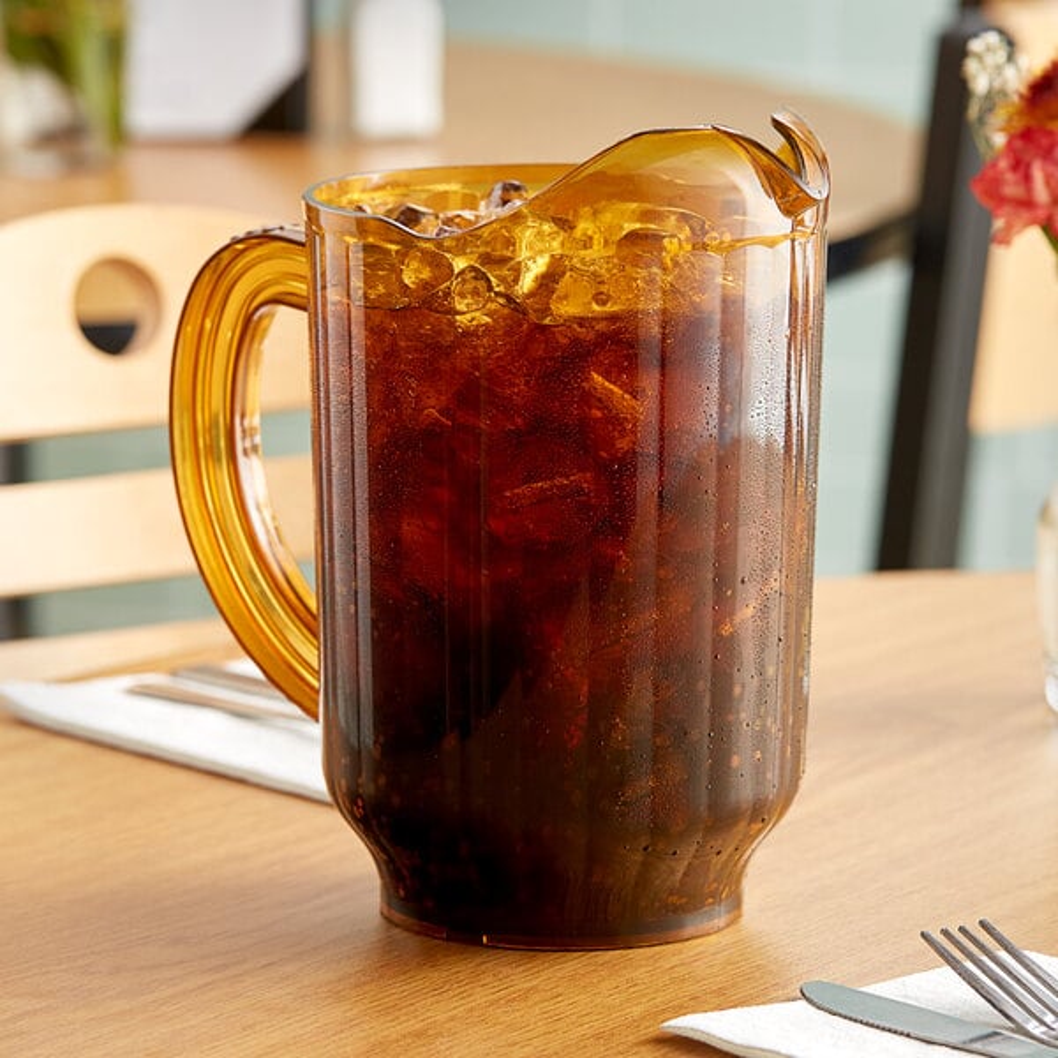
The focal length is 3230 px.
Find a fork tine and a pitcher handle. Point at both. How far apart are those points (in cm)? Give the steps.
Fork tine: pixel (974, 976), depth: about 76.6 cm
Pitcher handle: pixel (237, 454), depth: about 87.9 cm
Difference across the image: about 22.4 cm
Depth difference = 87.9 - 76.6 = 11.3 cm
Distance = sqrt(difference across the image^2 + depth difference^2) = sqrt(22.4^2 + 11.3^2) = 25.1 cm
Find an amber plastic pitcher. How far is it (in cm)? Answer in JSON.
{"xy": [538, 517], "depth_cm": 78.3}
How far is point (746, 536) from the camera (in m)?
0.801
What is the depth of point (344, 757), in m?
0.826
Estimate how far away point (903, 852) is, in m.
0.894
